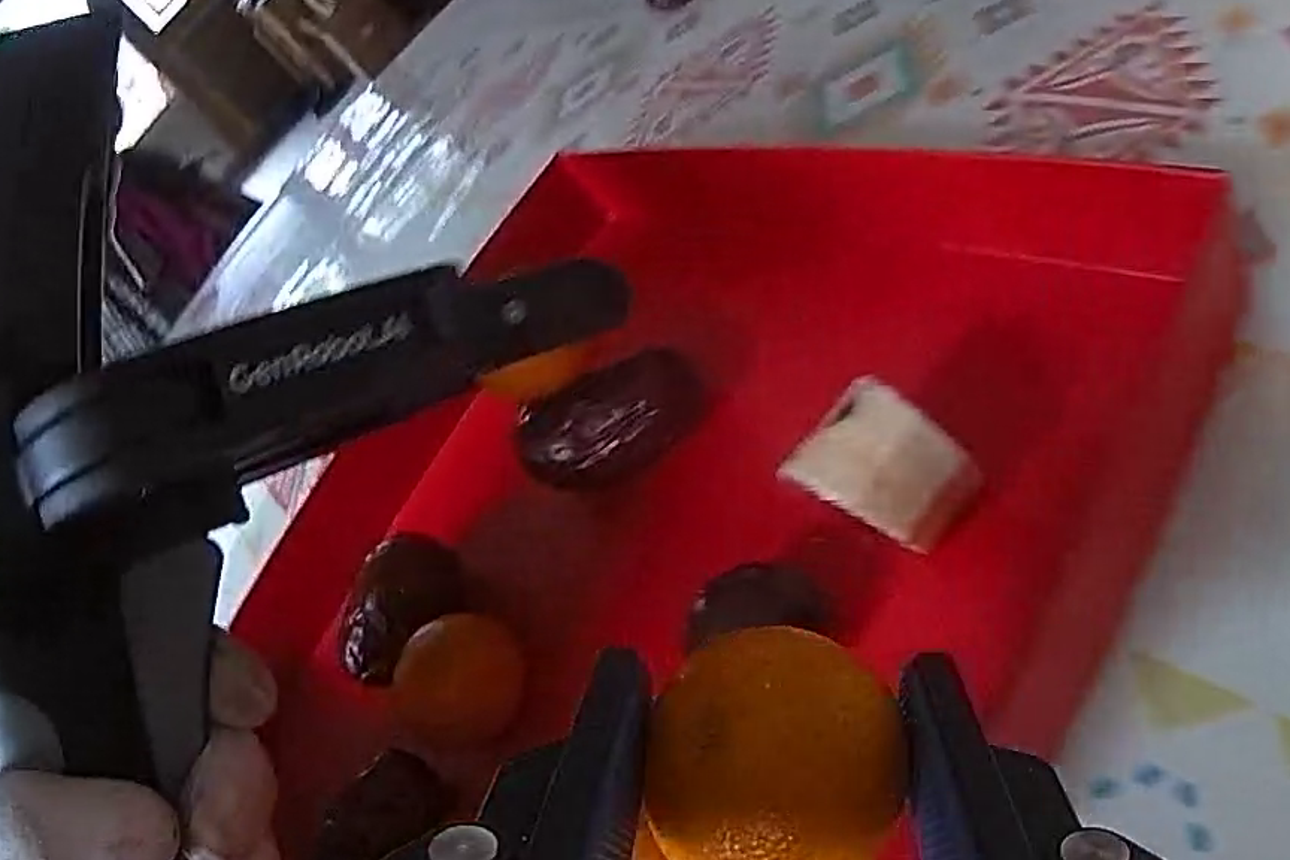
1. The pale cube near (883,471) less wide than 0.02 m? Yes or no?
No
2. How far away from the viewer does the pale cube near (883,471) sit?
167 mm
